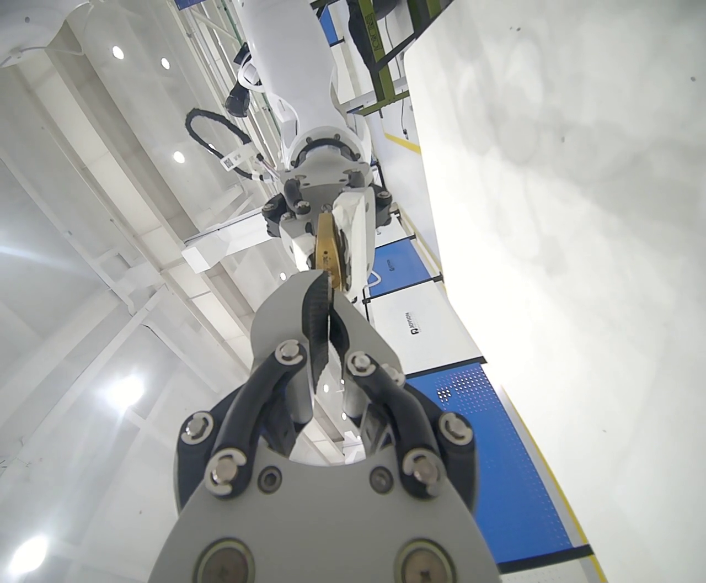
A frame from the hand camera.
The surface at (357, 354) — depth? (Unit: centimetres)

Roughly 9.3 cm.

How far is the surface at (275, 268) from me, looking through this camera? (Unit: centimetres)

About 540.2 cm from the camera.

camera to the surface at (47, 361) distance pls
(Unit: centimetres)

The surface at (47, 361) sits about 203.2 cm away.

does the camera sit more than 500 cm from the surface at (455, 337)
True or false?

False

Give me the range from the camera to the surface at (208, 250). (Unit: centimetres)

The camera is 366.9 cm from the surface at (208, 250).

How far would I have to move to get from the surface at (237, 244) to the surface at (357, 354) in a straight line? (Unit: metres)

I'd say 4.155 m.

